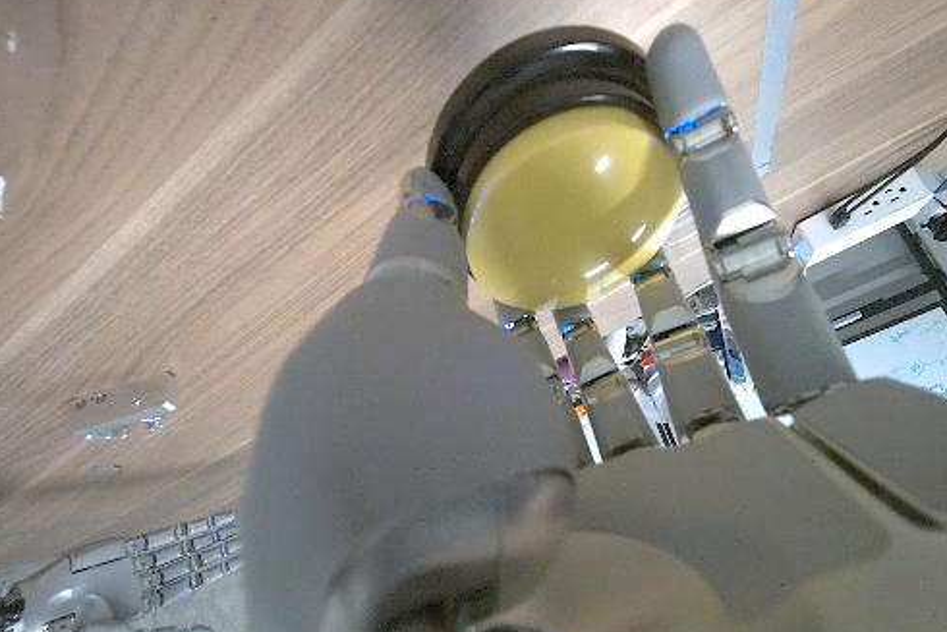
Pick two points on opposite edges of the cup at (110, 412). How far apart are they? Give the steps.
Real size ≈ 9.8 cm
Edges: (63, 422), (177, 399)
Size in the image = sqrt((177 - 63)^2 + (422 - 399)^2) = 116 px
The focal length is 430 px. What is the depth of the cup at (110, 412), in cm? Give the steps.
Depth = focal length * real size / size in the image = 430 * 9.8 / 116 = 36.3 cm
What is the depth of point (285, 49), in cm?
18.3
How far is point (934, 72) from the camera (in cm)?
37.8
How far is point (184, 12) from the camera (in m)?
0.161
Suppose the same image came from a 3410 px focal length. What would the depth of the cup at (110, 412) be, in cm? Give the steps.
Depth = focal length * real size / size in the image = 3410 * 9.8 / 116 = 288.1 cm
